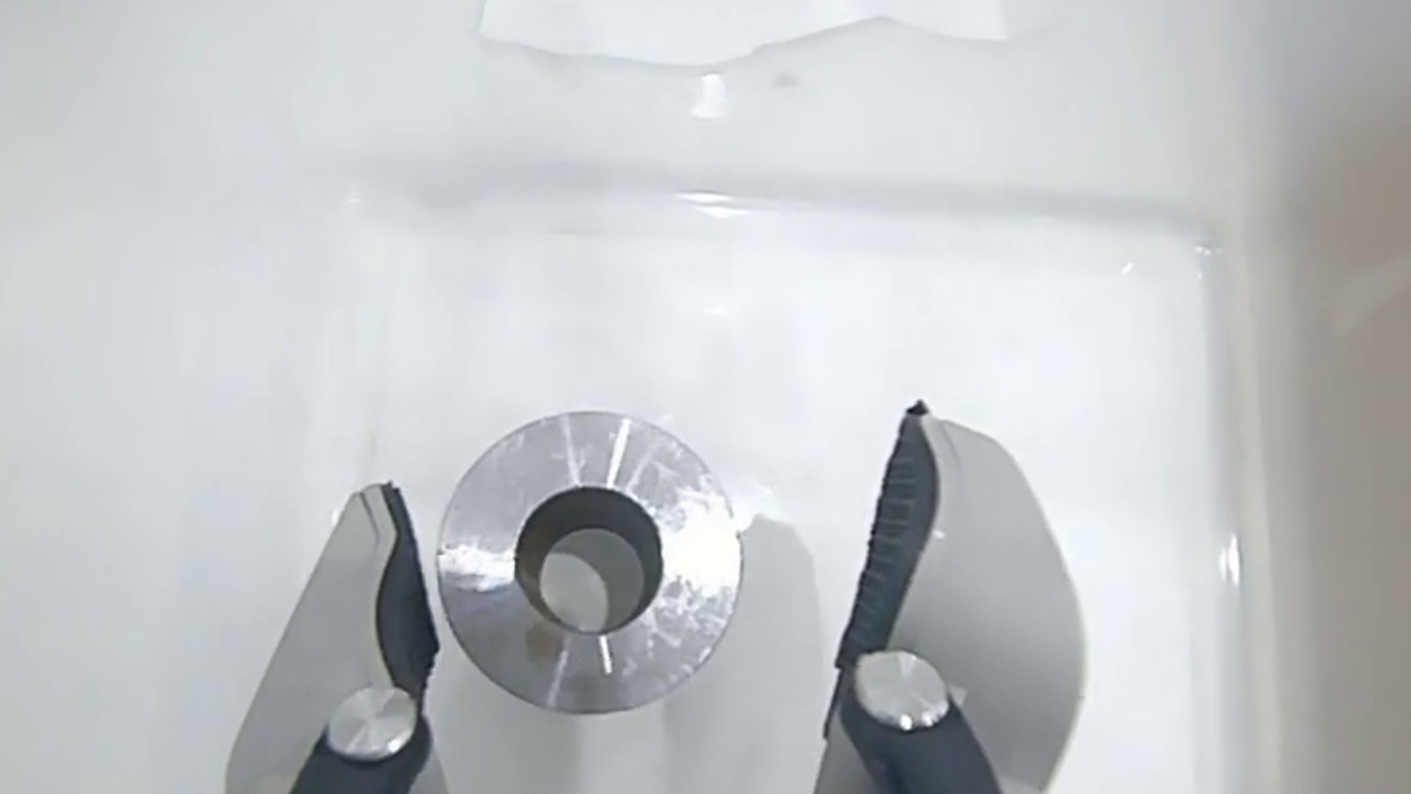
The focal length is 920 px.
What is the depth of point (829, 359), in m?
0.173
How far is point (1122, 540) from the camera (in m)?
0.171
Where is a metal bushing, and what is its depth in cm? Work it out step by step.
Position in the image: (592, 550)
Opposite edges: (438, 563), (741, 563)
Size in pixels = 741 - 438 = 303 px
Real size ≈ 3.7 cm
Depth = focal length · real size / size in pixels = 920 · 3.7 / 303 = 11.2 cm
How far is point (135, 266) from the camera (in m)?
0.130
